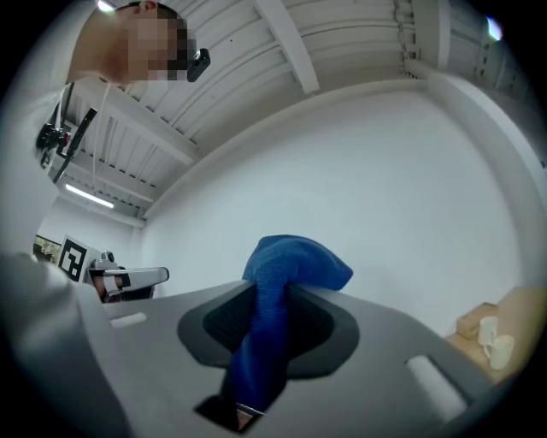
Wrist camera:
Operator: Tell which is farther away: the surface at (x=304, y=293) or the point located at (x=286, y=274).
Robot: the point located at (x=286, y=274)
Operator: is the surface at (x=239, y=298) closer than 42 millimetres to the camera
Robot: nope
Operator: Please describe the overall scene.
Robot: A wide-angle view shows a gripper holding a piece of blue fabric in front of a large white wall. A person with a blurred face leans in at the upper left beneath a white beamed ceiling. Pale mugs and a brown box stand on a surface at the lower right.
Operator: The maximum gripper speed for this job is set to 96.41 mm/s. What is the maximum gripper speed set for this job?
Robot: The maximum gripper speed is set to 96.41 mm/s.
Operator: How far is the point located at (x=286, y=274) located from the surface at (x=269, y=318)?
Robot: about 41 millimetres
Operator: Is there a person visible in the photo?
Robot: Yes, a person is partly visible at the upper left.
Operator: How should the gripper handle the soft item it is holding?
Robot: The gripper should maintain a gentle but secure hold on the blue fabric and move slowly so that it does not slip or snag.
